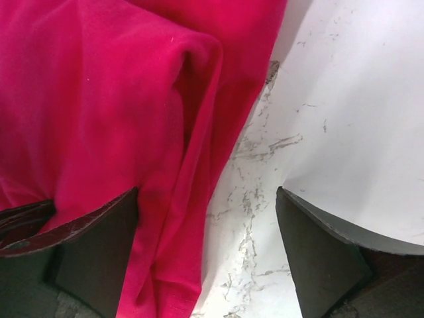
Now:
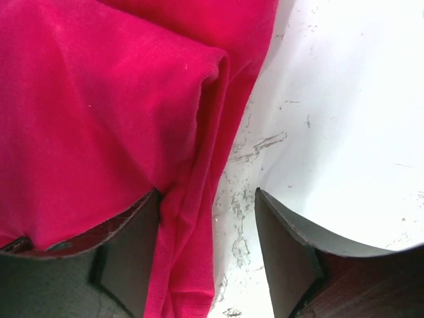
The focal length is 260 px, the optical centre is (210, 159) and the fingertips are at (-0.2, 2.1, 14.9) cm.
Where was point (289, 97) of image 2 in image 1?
[307, 101]
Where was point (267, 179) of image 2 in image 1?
[282, 179]
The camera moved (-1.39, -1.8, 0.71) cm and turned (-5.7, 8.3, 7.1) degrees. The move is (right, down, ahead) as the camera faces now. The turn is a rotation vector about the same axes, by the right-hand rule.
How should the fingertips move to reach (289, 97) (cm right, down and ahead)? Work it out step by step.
Same point in image 1: (307, 101)
Lens distortion: small
With the camera's turn undone = (307, 101) rotated by (5.7, -8.3, -7.1) degrees = (259, 67)
Parallax in x = 259 - 289 = -30 px
Pixels from centre = 259 - 210 = 49 px
Depth = (focal length * move right - pixels from centre * move ahead) / parallax = (260 * (-1.39) - 49 * 0.71) / (-30) = (-361.4 - 34.79) / (-30) = -396.19 / (-30) = 13.2 cm
Right of the camera = (x - centre x) * depth / focal length = (289 - 210) * 13.2 / 260 = 4.0 cm
Down from the camera = (y - centre y) * depth / focal length = (97 - 159) * 13.2 / 260 = -3.1 cm
From the fingertips = (right, down, depth) - fingertips = (4.0, -3.1, 13.2) - (-0.2, 2.1, 14.9) = (4.2, -5.2, -1.7) cm
Is that point where the fingertips would close? no
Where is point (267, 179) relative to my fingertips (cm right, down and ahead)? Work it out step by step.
Same point in image 1: (282, 179)
Lens distortion: small
With the camera's turn undone = (282, 179) rotated by (5.7, -8.3, -7.1) degrees = (243, 146)
Parallax in y = 146 - 179 = -33 px
Pixels from centre = 146 - 159 = -13 px
Depth = (focal length * move down - pixels from centre * move ahead) / parallax = (260 * (-1.8) - (-13) * 0.71) / (-33) = (-468 - (-9.23)) / (-33) = -458.77 / (-33) = 13.9 cm
Right of the camera = (x - centre x) * depth / focal length = (267 - 210) * 13.9 / 260 = 3.0 cm
Down from the camera = (y - centre y) * depth / focal length = (179 - 159) * 13.9 / 260 = 1.1 cm
From the fingertips = (right, down, depth) - fingertips = (3.0, 1.1, 13.9) - (-0.2, 2.1, 14.9) = (3.2, -1.0, -1.0) cm
Is that point where the fingertips would close? maybe
